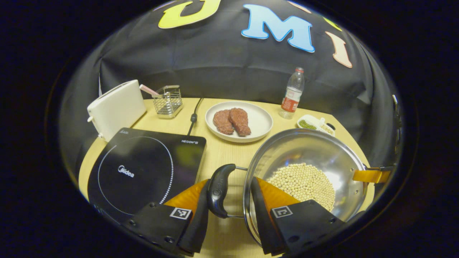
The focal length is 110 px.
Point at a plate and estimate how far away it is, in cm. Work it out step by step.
Pixel: (260, 118)
Endpoints: (206, 121), (272, 121)
Apparent size = 272 - 206 = 66 px
True size ≈ 21.5 cm
Distance = focal length × true size / apparent size = 110 × 21.5 / 66 = 35.8 cm
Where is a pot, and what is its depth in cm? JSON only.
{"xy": [300, 145], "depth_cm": 22.1}
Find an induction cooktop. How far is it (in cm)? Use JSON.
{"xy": [147, 165], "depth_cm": 16.5}
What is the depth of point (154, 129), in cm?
33.0
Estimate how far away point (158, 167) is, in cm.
16.7
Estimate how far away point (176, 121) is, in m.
0.374
